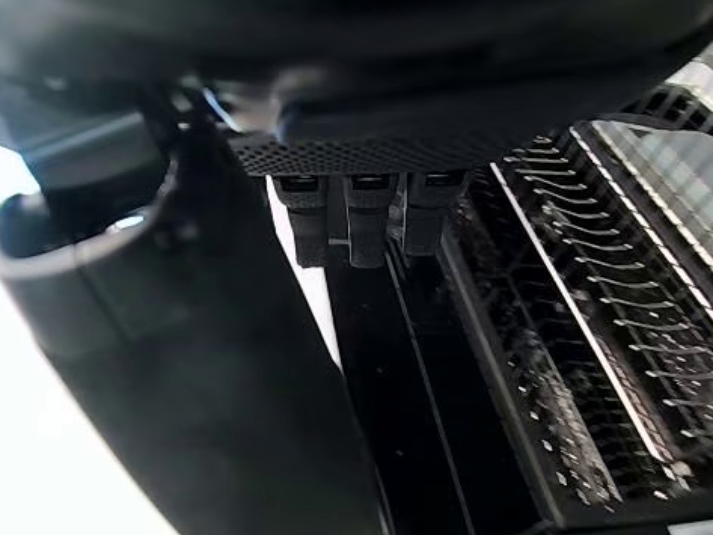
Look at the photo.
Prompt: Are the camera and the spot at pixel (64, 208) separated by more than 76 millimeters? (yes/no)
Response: No

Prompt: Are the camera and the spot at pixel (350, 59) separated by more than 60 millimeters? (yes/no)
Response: No

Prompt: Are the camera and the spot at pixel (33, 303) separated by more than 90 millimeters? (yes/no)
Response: No

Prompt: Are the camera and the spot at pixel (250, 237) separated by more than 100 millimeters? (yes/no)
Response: No

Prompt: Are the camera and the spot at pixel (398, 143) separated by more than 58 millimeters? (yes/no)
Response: Yes

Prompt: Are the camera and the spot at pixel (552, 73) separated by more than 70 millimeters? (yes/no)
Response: No

